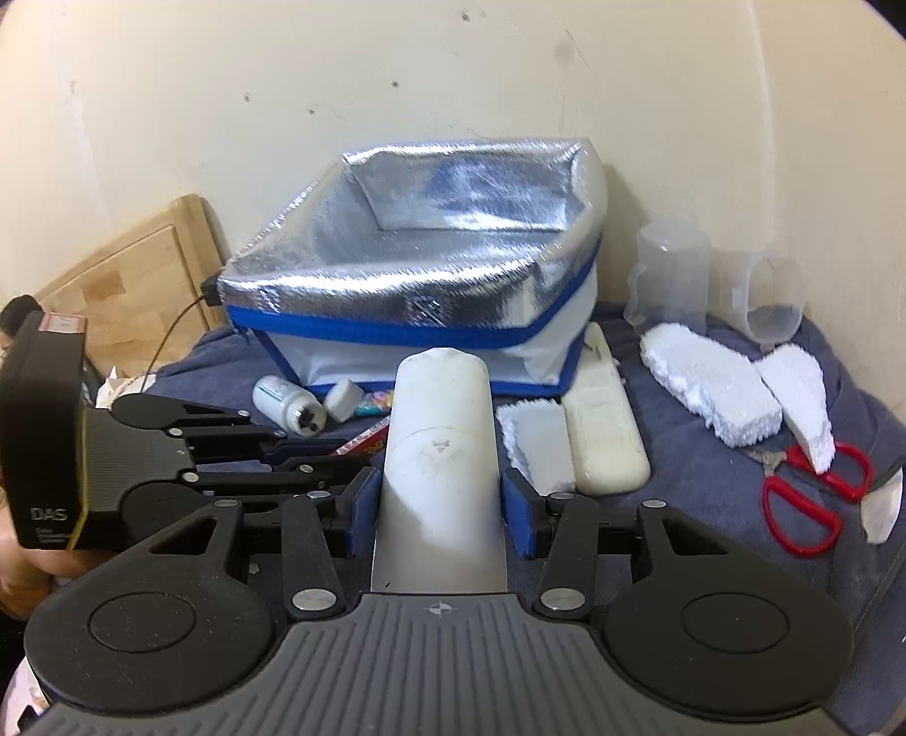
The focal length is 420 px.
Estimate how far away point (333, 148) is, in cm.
48.9
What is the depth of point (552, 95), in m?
0.374
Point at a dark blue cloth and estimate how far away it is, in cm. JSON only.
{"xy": [703, 483], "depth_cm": 21.0}
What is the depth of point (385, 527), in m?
0.114
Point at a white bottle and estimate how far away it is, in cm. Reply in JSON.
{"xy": [442, 429], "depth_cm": 13.4}
